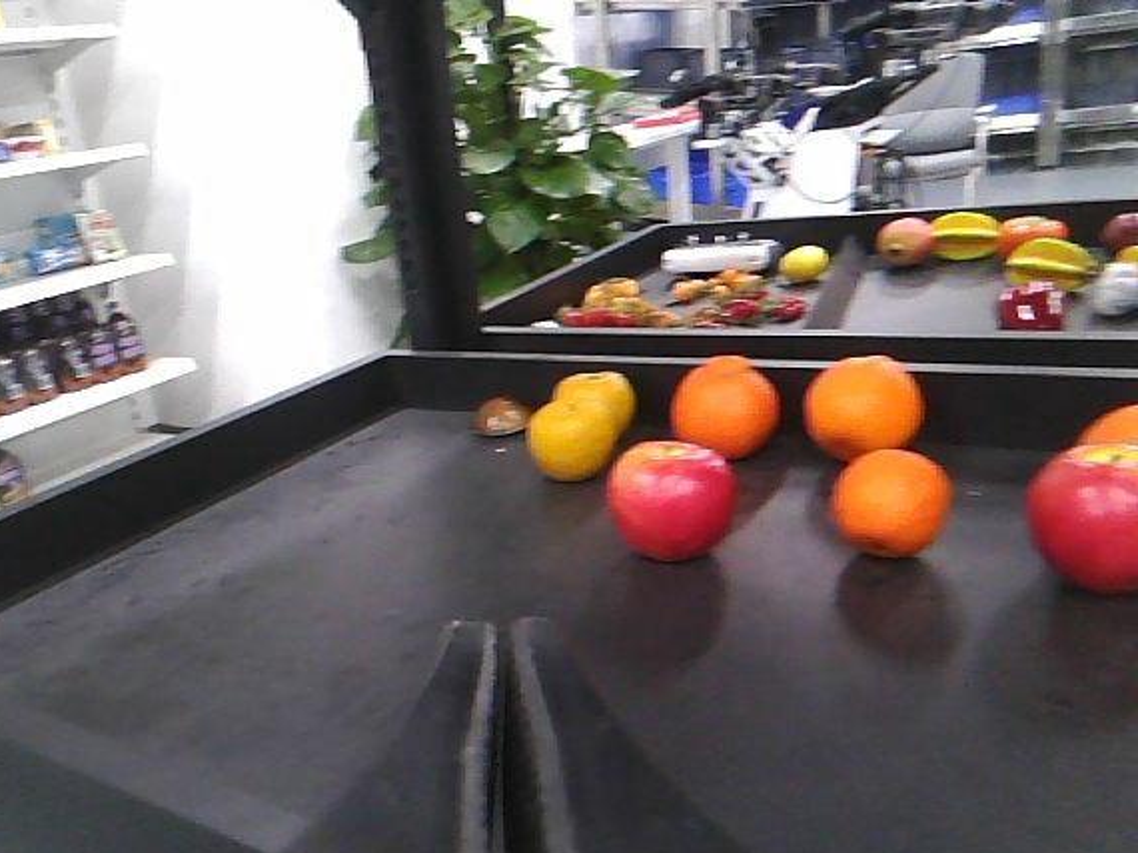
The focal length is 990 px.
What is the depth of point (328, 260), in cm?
284.1
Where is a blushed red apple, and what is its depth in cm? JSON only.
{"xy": [669, 488], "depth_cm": 72.7}
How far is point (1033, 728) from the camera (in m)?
0.531
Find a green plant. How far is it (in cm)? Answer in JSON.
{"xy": [554, 184], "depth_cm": 250.8}
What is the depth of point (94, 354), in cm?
266.2
